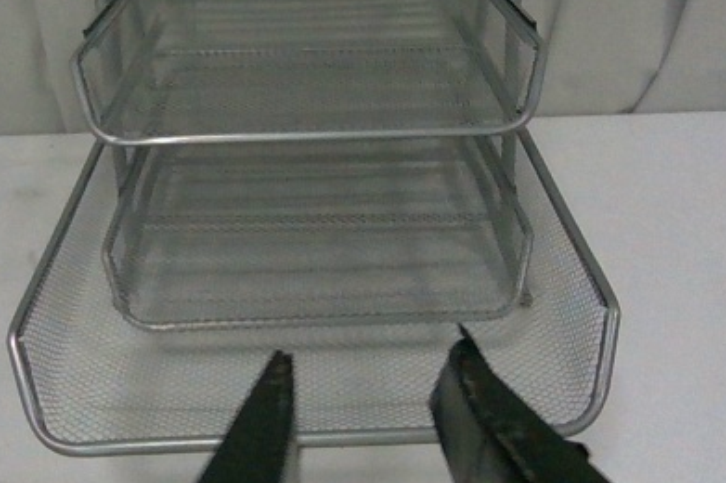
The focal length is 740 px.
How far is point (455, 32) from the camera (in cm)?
66.8
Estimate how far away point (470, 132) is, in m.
0.392
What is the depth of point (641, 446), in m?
0.411
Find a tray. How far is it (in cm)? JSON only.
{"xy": [299, 39], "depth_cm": 67.2}
